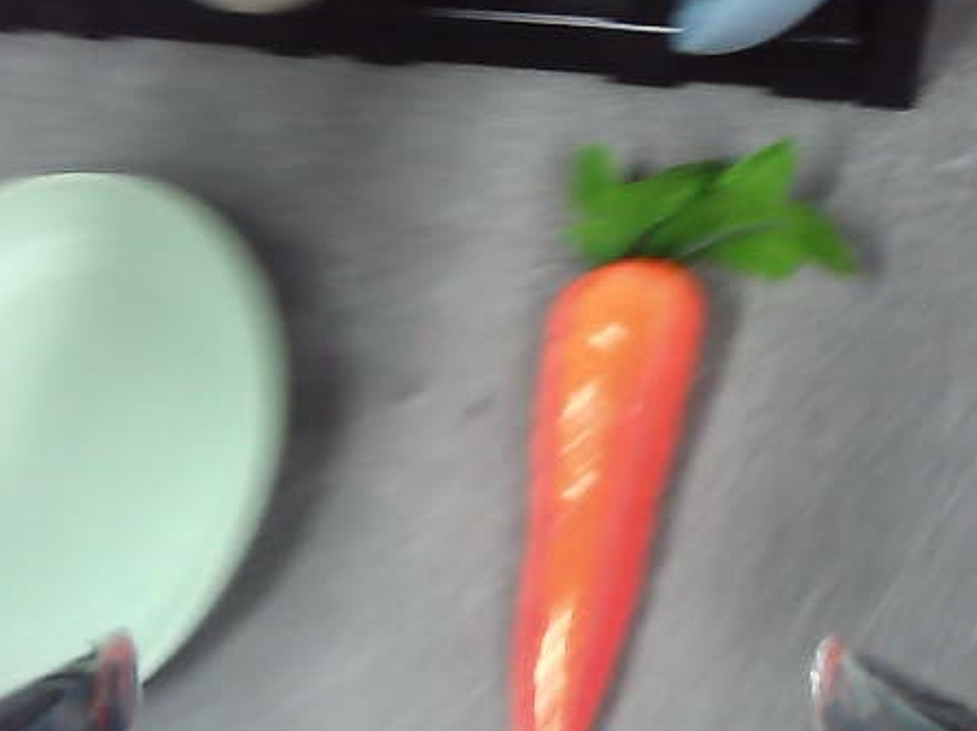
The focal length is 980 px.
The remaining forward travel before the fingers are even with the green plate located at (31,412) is 221 mm.
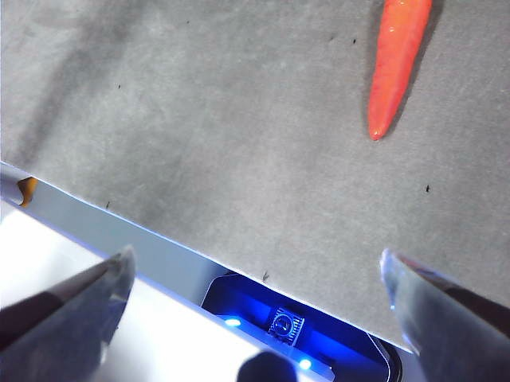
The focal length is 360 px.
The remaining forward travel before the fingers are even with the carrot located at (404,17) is 227 mm.
